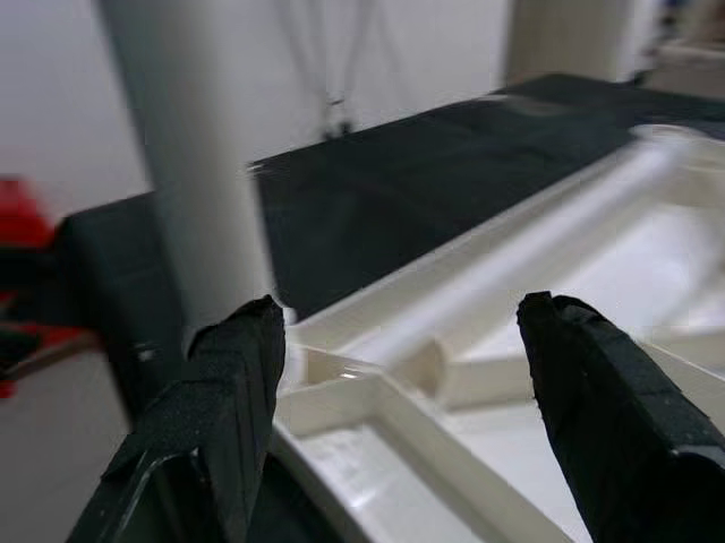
Find the distance between the spot at (x=390, y=377) and the camera.
Answer:
23.8 centimetres.
what depth is the spot at (x=205, y=286) at
Answer:
20.2 centimetres.
At what distance from the camera does the spot at (x=337, y=333) appear?
Answer:
26.6 centimetres.
what is distance between the spot at (x=364, y=226) and the spot at (x=137, y=48)
Answer:
26.5 centimetres.
Which of the spot at (x=364, y=226) and the spot at (x=582, y=402) is at the front, depth-wise?
Answer:
The spot at (x=582, y=402).
Length of the straight line joining the spot at (x=337, y=333) and the spot at (x=390, y=377)?
Answer:
4.5 centimetres.
Who's farther from the camera here, the spot at (x=137, y=48) or the spot at (x=549, y=307)?
Answer:
The spot at (x=137, y=48).
